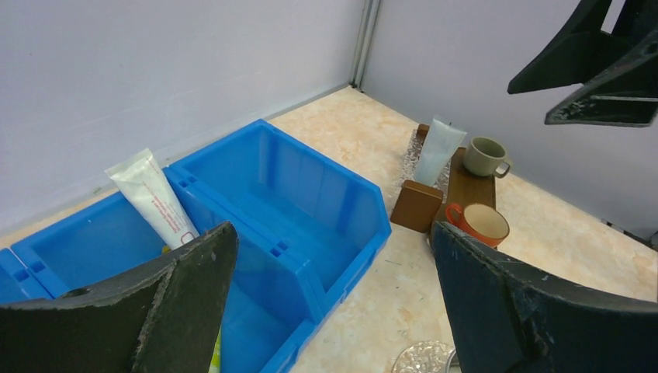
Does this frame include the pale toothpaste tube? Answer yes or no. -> Yes
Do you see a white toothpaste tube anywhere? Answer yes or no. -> Yes
